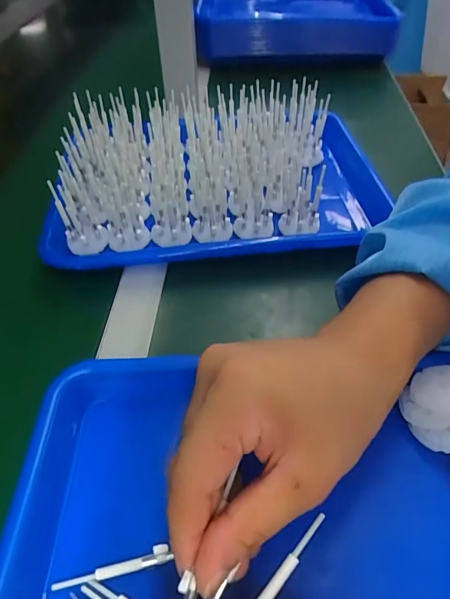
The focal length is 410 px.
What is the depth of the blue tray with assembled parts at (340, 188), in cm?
44.2
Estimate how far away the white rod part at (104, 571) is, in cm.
21.9
